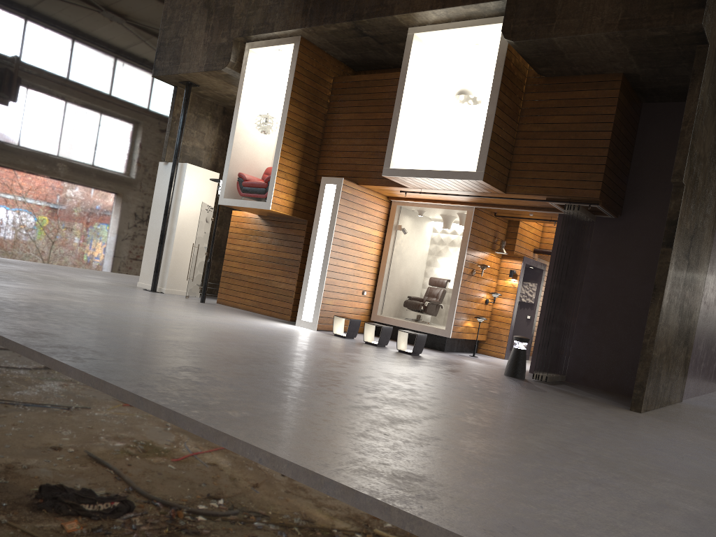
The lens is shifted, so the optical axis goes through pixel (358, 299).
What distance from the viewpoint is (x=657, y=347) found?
879 cm

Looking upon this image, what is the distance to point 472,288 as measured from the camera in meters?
13.0

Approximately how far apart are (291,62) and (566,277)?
6.85 metres

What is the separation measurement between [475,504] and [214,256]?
47.8ft

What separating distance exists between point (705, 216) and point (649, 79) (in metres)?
2.42

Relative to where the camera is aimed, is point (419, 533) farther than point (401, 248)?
No

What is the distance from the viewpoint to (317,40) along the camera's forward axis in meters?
12.5

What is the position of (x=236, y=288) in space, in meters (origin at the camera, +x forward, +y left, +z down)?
(14.54, 2.85, -0.26)

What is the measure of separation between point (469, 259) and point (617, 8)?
540 cm

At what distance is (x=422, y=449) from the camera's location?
4388 mm

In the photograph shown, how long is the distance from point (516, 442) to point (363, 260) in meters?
8.37

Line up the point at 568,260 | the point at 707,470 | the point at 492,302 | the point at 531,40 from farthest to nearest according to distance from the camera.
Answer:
the point at 492,302
the point at 568,260
the point at 531,40
the point at 707,470

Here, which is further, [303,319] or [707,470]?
[303,319]

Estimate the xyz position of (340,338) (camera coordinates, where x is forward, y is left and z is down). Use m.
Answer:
(11.75, 0.33, 0.73)

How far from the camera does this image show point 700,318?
38.6ft

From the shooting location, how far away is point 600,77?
9933mm

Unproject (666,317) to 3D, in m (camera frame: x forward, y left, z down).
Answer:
(8.96, -4.47, 0.27)

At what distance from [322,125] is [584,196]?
5.91 meters

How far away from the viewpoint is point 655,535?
3430 millimetres

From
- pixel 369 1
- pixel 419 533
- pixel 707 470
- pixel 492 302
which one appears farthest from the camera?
pixel 492 302

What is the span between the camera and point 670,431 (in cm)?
739

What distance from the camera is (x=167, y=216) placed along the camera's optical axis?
1491cm

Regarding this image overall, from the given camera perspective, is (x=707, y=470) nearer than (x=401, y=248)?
Yes
